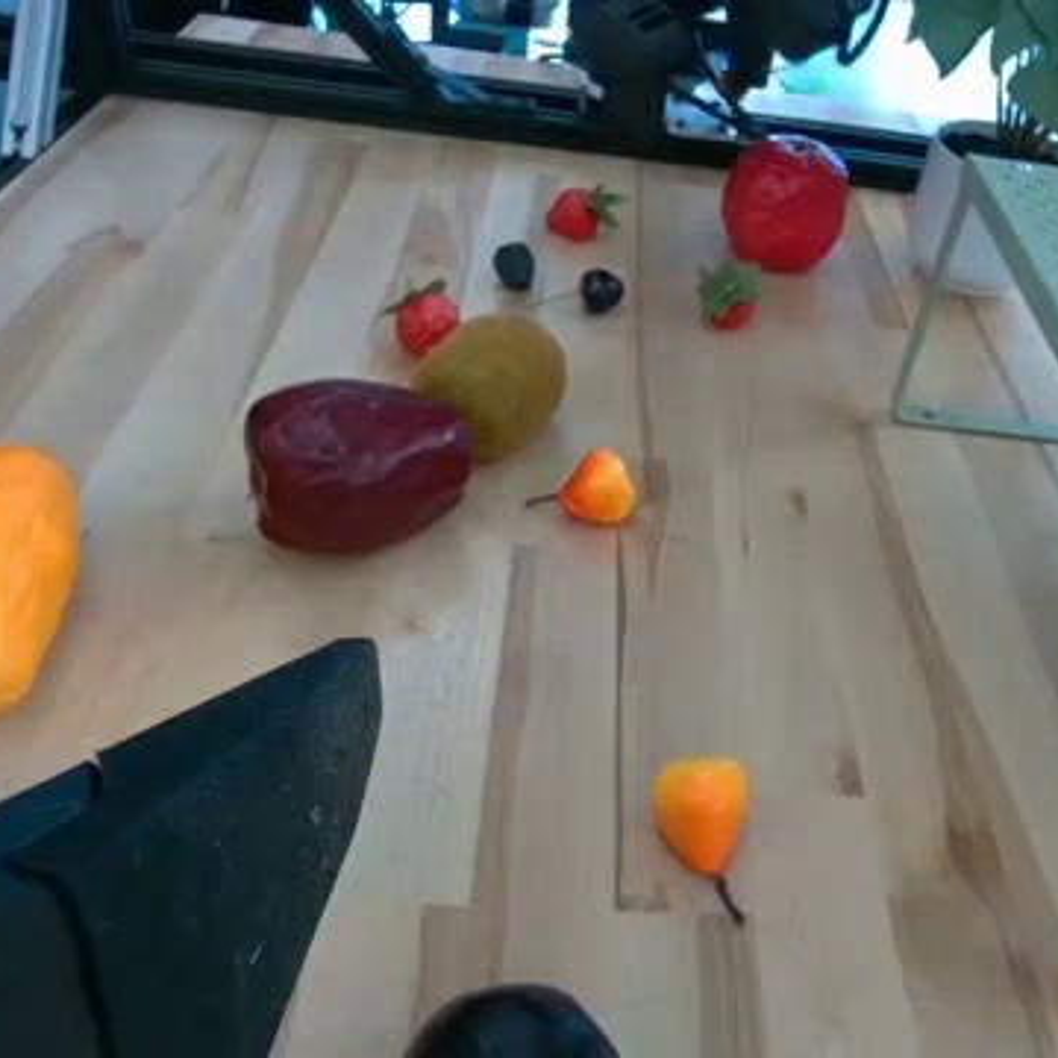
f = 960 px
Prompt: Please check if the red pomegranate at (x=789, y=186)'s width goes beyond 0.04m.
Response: yep

